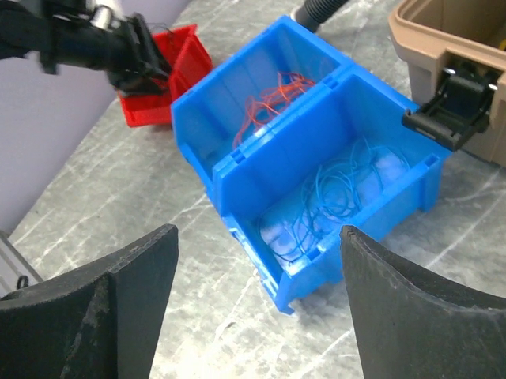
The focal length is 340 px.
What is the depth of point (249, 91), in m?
0.517
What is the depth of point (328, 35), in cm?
58.6
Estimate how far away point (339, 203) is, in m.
0.441
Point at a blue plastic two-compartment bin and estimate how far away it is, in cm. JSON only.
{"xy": [332, 169], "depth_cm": 46.7}
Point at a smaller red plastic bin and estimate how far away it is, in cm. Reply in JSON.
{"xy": [146, 110], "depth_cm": 58.2}
